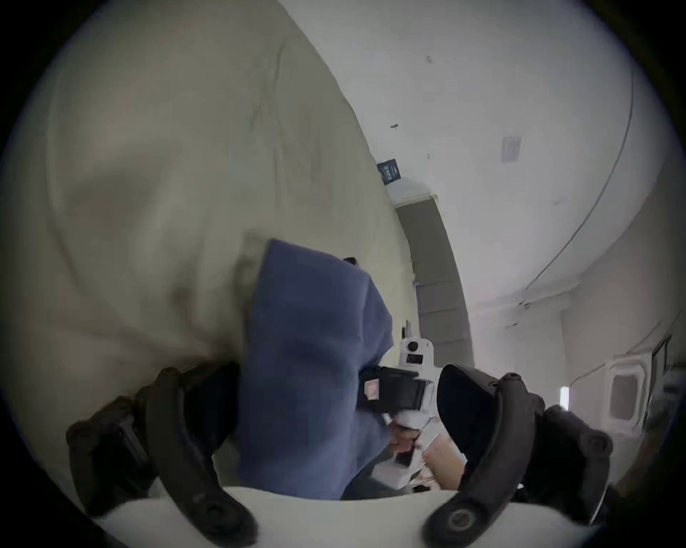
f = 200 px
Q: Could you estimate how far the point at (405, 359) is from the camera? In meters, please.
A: Approximately 0.255 meters.
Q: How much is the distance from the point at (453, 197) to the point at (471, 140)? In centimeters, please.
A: Straight line: 51.7 centimeters.
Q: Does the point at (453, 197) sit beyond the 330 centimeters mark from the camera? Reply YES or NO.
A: NO.
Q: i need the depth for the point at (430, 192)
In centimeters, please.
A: 133.3 centimeters.
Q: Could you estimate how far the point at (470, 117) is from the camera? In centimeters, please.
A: 76.0 centimeters or so.
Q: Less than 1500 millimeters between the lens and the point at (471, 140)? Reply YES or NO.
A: YES.
